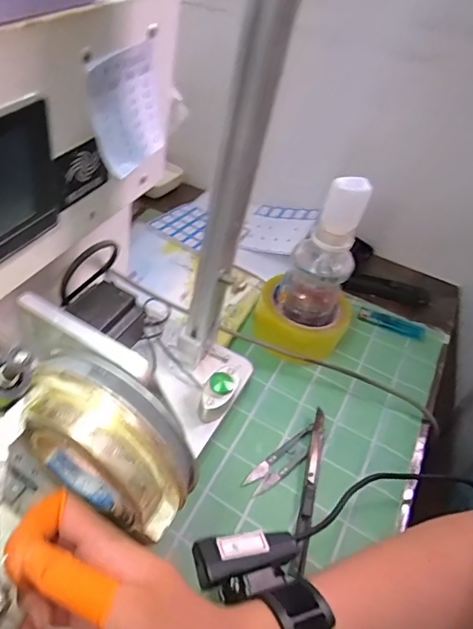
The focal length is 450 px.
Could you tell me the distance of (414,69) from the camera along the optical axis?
1.834 feet

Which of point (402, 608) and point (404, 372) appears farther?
point (404, 372)

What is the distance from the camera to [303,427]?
486mm

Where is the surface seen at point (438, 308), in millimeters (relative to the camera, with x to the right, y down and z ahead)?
(241, -8, 645)

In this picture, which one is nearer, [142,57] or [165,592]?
[165,592]

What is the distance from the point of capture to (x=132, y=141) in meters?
0.32

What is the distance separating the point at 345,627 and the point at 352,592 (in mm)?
21

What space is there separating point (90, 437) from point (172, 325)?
30.0 cm

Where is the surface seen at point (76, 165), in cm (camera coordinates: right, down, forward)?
(-10.9, -9.9, 28.6)

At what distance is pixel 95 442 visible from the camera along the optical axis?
22.7cm

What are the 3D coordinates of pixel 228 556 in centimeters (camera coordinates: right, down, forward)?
(-1.1, 16.6, 31.8)

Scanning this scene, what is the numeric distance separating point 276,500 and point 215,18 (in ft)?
1.96

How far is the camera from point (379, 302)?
641mm

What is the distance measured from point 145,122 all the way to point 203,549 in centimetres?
31.3

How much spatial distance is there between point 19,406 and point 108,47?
9.00 inches

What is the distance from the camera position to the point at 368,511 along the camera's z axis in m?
0.44

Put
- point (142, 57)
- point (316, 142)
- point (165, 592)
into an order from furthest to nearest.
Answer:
point (316, 142) > point (142, 57) > point (165, 592)

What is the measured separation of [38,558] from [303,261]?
36.5 cm

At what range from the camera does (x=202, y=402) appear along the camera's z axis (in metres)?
0.44

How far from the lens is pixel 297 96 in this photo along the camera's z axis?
62.0 cm

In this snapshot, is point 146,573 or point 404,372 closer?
point 146,573

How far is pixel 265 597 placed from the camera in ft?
0.94

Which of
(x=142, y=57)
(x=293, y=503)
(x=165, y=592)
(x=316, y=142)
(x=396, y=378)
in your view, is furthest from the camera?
(x=316, y=142)
